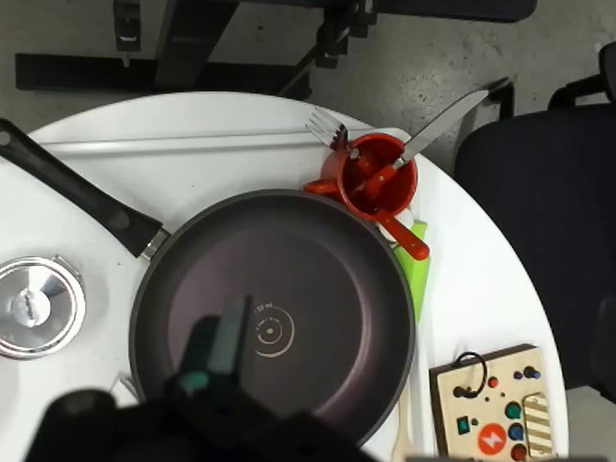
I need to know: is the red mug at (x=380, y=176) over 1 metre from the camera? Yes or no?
no
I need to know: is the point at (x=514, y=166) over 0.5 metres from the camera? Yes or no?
yes
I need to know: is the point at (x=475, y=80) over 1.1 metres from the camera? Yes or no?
yes
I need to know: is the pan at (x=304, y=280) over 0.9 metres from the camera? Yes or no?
no
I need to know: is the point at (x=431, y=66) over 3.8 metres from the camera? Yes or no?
no
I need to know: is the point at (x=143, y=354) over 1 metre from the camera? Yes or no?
no
